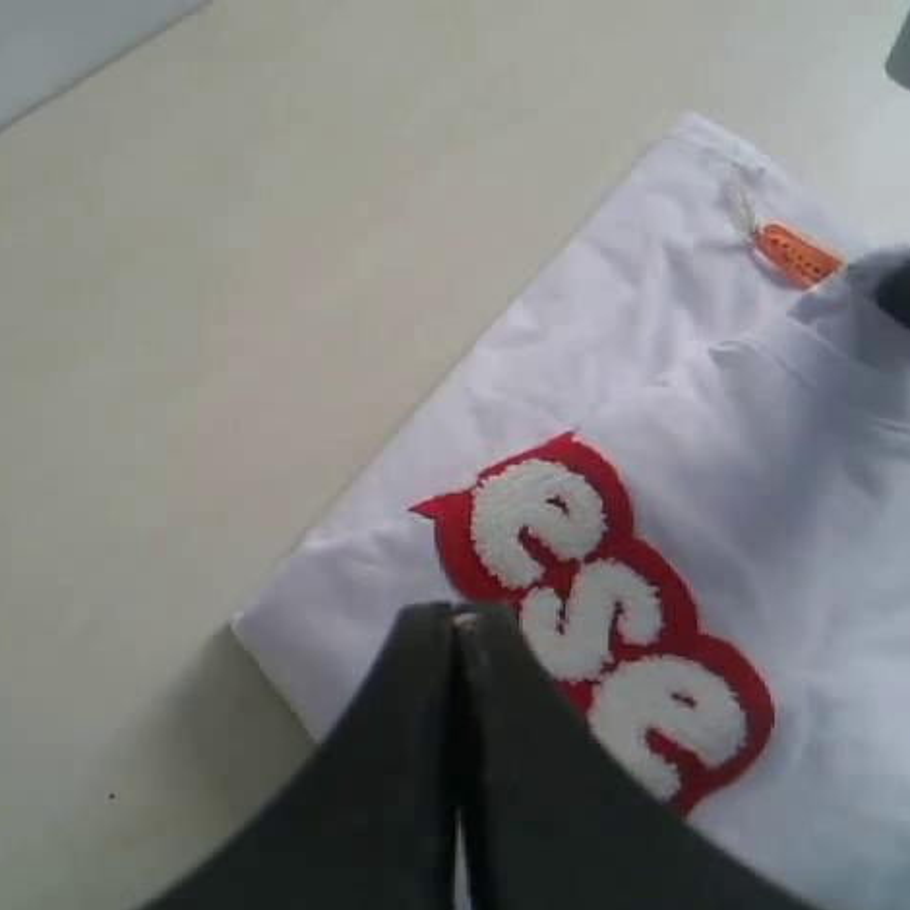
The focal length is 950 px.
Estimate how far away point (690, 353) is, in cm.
39.0
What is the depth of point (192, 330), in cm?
39.7
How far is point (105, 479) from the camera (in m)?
0.365
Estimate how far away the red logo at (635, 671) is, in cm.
31.4
